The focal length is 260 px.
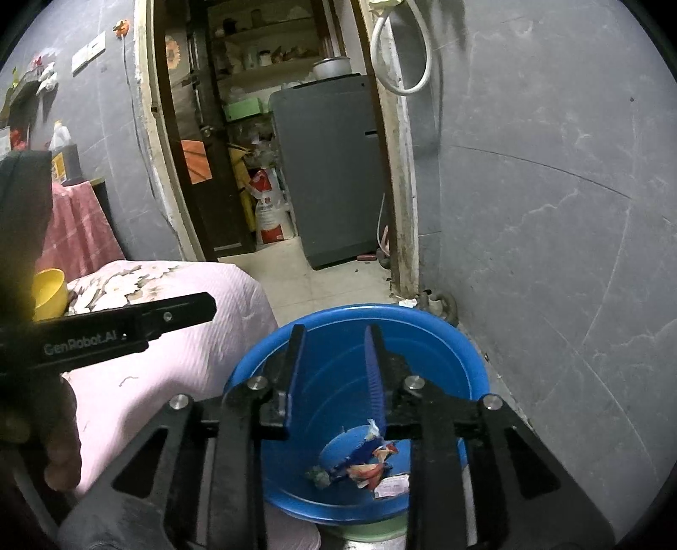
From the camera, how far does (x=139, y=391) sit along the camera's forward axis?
171mm

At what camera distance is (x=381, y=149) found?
796 mm

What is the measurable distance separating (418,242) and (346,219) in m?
0.424

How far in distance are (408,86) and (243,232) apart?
51.22 inches

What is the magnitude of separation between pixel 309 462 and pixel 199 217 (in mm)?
804

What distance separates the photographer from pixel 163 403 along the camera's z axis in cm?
17.1

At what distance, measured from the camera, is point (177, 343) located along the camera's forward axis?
0.227 meters

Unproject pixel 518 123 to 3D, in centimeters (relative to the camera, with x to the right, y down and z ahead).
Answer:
(35.9, -28.4, 35.1)

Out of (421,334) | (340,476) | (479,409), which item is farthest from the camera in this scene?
(340,476)

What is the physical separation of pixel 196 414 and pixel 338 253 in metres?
1.211

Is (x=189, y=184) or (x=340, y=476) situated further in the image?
(x=189, y=184)

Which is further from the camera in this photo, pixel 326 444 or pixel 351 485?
pixel 326 444

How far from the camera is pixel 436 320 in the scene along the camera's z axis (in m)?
0.294

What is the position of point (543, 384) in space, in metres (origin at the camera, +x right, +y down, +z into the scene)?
(0.483, 0.264, 0.406)

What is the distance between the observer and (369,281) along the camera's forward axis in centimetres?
113.4

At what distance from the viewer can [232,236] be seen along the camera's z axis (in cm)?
157.1

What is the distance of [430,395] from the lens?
71 millimetres

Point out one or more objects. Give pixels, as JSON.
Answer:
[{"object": "open doorway", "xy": [271, 140]}, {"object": "yellow bowl", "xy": [48, 291]}]
